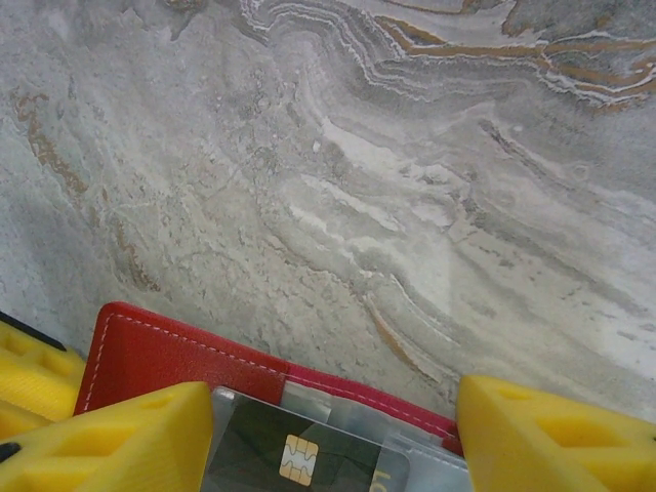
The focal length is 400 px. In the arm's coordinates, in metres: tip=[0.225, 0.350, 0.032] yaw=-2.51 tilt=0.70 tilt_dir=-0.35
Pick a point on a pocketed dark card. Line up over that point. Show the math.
Pocketed dark card: at (272, 450)
Going straight down, the gripper lands at: (349, 389)
Offset right in the image ≈ -0.020 m
Offset up in the image ≈ -0.015 m
Image right, in the arm's axes = (cos(yaw), sin(yaw)) = (cos(-2.51), sin(-2.51)) = (-0.807, -0.590)
Image up, in the arm's axes = (-sin(yaw), cos(yaw)) = (0.590, -0.807)
Move = offset right × image right + offset up × image up = -0.020 × (-0.807, -0.590) + (-0.015) × (0.590, -0.807) = (0.007, 0.024) m
New position = tip + move = (0.225, 0.350) + (0.007, 0.024) = (0.232, 0.374) m
Length of the move = √(0.007² + 0.024²) = 0.025 m
Lined up to begin with (within 0.02 m)? 0.025 ≥ 0.02, so no
